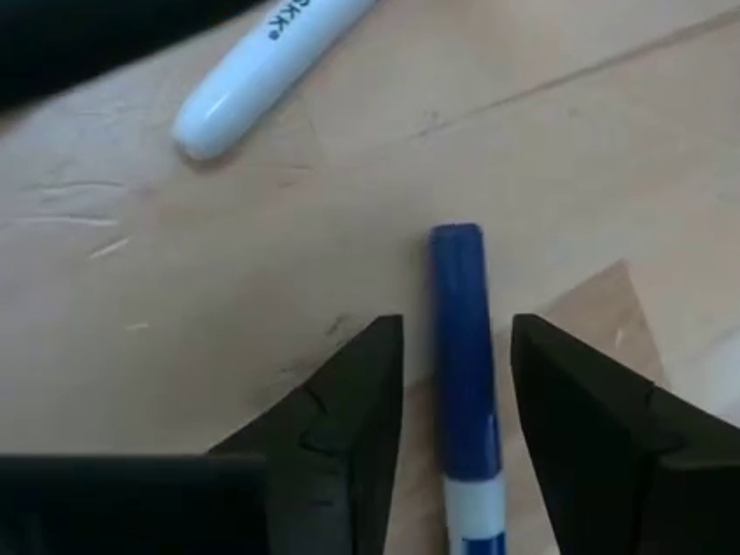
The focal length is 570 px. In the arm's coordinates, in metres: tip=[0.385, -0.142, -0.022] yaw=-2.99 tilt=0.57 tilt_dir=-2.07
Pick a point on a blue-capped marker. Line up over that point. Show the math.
Blue-capped marker: at (459, 319)
Going straight down, the gripper lands at: (461, 344)
Gap right in the picture ≈ -0.008 m
Gap up in the picture ≈ 0.005 m
Picture right, in the arm's axes = (cos(yaw), sin(yaw)) = (cos(-2.99), sin(-2.99)) = (-0.989, -0.151)
Picture up, in the arm's axes = (-sin(yaw), cos(yaw)) = (0.151, -0.989)
Move = gap right × picture right + gap up × picture up = -0.008 × (-0.989, -0.151) + 0.005 × (0.151, -0.989) = (0.009, -0.004) m
New position = tip + move = (0.385, -0.142) + (0.009, -0.004) = (0.394, -0.146) m
Length of the move = √(0.009² + (-0.004)²) = 0.010 m
Lined up already (within 0.02 m)? 0.010 < 0.02, so yes
